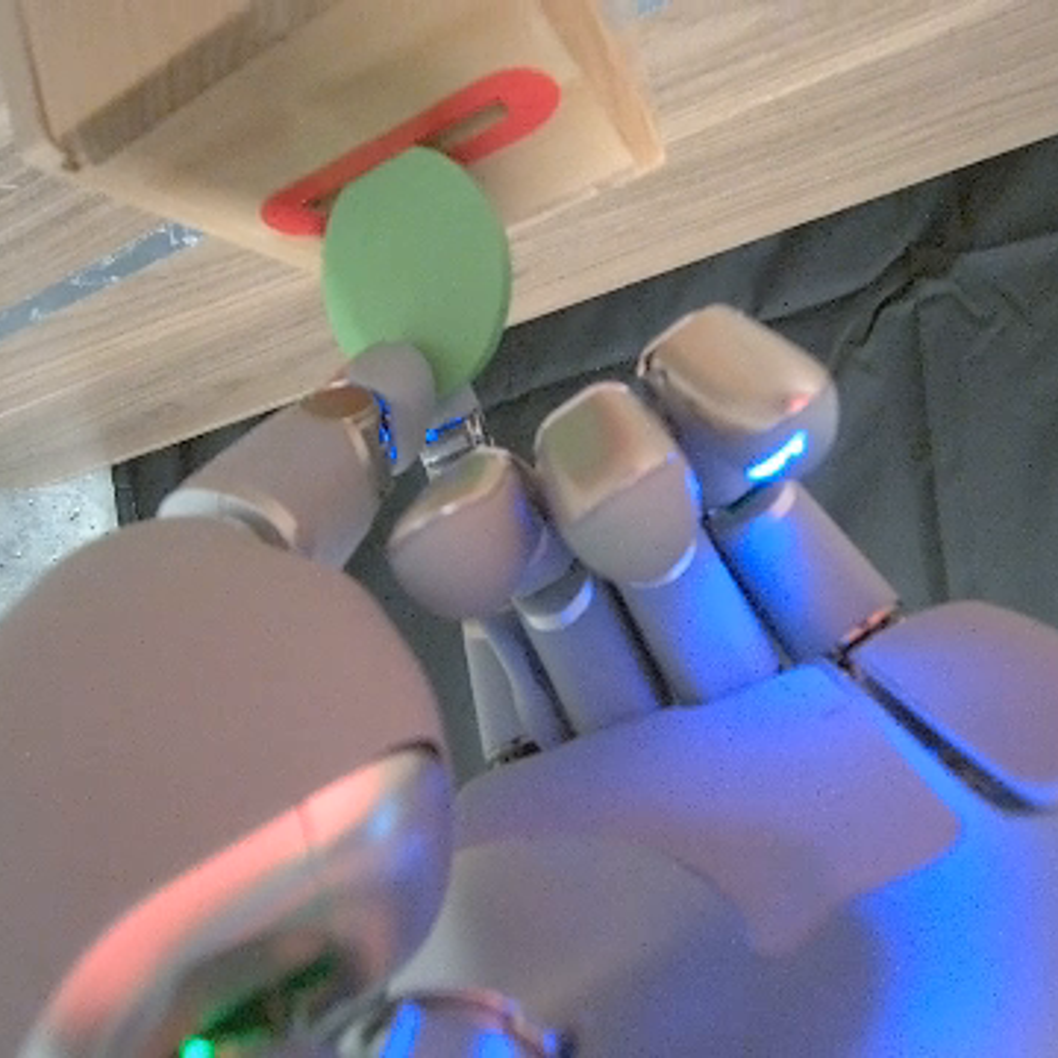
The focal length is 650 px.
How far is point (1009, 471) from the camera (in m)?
0.454
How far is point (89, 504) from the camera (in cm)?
74.2
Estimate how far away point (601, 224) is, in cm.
38.8
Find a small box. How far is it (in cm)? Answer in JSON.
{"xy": [216, 107], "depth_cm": 10.0}
